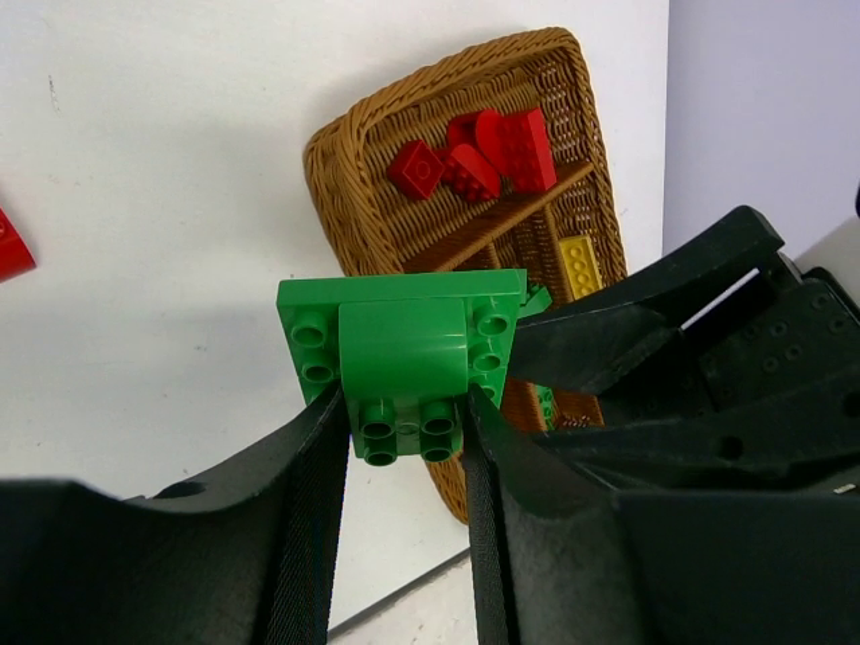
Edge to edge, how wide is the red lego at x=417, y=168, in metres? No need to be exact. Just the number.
0.04
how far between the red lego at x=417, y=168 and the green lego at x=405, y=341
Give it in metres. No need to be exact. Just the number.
0.29
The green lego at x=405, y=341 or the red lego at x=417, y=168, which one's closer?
green lego
